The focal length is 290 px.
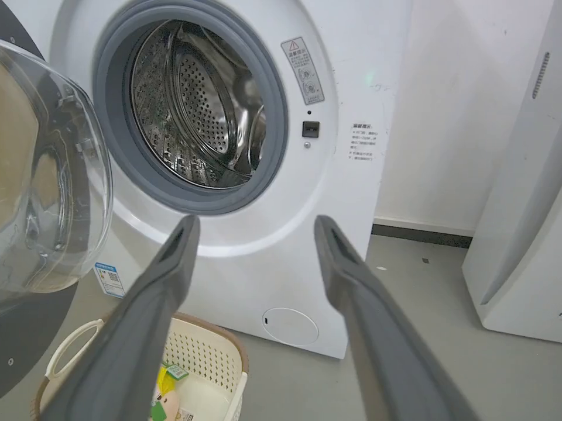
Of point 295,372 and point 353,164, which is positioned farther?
point 295,372

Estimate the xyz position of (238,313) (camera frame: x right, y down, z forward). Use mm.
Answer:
(-89, 215, 600)

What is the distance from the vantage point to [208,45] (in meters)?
0.712

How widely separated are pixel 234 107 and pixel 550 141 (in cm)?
66.4

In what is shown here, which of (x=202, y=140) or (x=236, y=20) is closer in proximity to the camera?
(x=236, y=20)

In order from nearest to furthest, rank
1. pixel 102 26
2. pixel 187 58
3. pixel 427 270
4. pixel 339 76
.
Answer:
1. pixel 339 76
2. pixel 102 26
3. pixel 187 58
4. pixel 427 270

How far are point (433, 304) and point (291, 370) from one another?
16.02 inches

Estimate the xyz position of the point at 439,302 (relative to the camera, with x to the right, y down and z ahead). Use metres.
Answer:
(0.403, 0.233, 0.770)

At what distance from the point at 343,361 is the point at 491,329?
352 millimetres

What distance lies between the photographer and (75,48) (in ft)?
1.374

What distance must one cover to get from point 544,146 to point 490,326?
0.403 m

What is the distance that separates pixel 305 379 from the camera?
585 mm

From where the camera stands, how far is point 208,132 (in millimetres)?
837

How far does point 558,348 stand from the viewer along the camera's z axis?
652mm

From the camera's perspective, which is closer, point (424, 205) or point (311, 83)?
point (311, 83)

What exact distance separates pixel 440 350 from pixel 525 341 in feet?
0.643

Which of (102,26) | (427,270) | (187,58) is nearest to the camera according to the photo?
(102,26)

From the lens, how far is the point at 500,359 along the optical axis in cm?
63.3

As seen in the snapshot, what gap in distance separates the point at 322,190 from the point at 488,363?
0.547 metres

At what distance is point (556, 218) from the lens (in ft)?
1.677

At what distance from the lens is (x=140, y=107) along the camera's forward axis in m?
0.559

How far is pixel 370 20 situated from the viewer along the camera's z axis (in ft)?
1.006

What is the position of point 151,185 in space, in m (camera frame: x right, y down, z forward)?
(-0.243, -0.047, 0.519)
